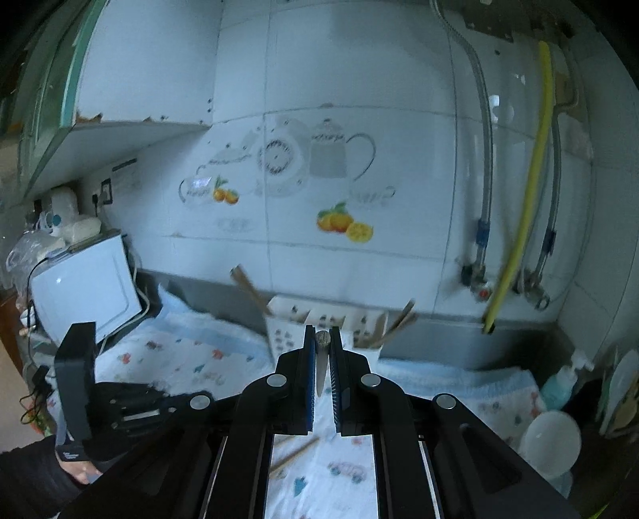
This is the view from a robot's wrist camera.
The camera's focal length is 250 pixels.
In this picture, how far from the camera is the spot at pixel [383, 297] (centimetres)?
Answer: 45.0 cm
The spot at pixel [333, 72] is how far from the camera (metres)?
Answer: 0.313 m
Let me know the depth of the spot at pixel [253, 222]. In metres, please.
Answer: 0.462 m
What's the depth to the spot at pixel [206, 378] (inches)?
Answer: 16.3 in
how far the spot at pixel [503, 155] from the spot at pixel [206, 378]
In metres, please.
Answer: 0.673 m
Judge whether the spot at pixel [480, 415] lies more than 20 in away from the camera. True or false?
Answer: false
